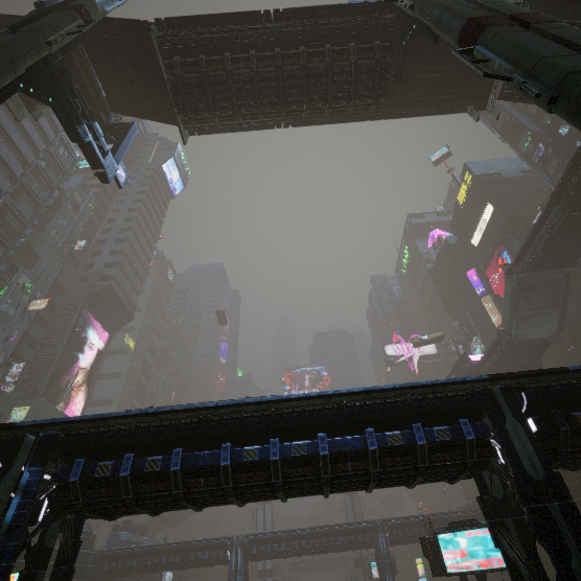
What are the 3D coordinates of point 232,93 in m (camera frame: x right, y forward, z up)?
(-3.03, 17.79, 10.49)

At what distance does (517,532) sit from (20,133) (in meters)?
55.7

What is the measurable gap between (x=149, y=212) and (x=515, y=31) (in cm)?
7239

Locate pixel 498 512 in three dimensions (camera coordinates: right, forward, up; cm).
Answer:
(636, 997, -674)

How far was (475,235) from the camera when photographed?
51.0 metres

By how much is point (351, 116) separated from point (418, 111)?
422 centimetres

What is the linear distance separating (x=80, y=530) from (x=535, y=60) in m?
17.4

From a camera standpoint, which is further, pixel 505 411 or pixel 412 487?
pixel 412 487

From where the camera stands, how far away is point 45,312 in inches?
1885

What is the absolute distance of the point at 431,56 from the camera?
706 inches

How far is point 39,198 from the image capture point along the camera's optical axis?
1728 inches

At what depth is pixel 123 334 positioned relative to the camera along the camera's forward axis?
268ft

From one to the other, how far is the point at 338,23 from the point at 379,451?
19.9m

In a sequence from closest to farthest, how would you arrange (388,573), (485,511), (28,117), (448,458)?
(448,458) < (485,511) < (388,573) < (28,117)

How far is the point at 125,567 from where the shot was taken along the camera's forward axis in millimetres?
32374

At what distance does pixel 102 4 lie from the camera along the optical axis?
16756mm

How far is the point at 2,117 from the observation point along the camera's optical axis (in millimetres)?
37935

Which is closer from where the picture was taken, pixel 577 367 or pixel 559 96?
pixel 559 96

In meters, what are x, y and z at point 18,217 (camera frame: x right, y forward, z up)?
(-31.62, 40.43, 8.51)

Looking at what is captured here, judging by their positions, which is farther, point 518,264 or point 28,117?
point 28,117

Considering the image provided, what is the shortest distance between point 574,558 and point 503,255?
43.1 metres

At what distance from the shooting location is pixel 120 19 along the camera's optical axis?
17.5 m

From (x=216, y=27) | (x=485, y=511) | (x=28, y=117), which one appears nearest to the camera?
(x=485, y=511)
